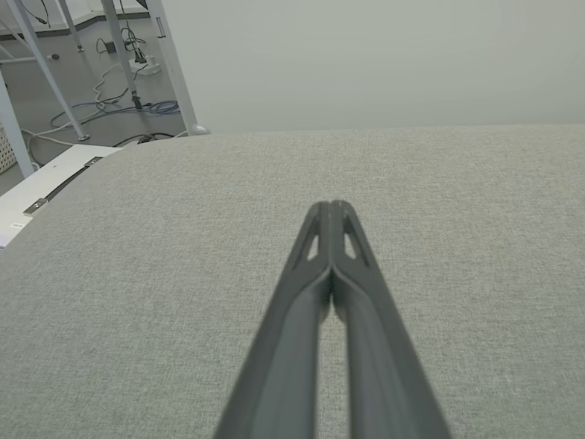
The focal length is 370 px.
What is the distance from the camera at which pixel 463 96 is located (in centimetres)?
60.9

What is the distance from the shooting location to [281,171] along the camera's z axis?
382mm

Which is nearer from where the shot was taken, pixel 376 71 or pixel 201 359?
pixel 201 359

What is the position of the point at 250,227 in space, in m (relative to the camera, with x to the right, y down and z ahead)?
(-0.037, 0.006, 0.322)

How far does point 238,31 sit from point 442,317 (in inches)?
22.50

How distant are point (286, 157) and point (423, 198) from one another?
16.0 cm

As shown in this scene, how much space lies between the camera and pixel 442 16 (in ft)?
1.724

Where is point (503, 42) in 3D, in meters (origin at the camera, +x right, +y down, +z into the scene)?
(0.339, -0.285, 0.534)

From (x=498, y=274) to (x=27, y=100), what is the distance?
2168 mm

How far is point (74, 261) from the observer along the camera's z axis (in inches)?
12.98

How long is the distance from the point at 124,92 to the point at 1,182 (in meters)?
0.707

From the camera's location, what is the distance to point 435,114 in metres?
0.642

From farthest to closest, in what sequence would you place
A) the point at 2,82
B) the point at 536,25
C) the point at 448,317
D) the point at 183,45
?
the point at 2,82
the point at 183,45
the point at 536,25
the point at 448,317

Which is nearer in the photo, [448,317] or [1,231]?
[448,317]

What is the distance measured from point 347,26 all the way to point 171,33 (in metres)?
0.317

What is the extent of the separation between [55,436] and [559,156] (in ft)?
1.547

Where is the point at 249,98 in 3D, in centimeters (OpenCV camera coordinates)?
(-8.4, -23.8, 69.4)

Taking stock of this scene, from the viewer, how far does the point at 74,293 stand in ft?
0.987

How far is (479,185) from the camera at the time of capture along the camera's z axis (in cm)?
32.4

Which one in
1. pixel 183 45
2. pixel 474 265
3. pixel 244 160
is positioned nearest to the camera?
pixel 474 265

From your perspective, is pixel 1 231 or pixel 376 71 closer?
pixel 376 71

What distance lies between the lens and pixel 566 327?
0.219m

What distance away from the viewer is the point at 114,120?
58.33 inches
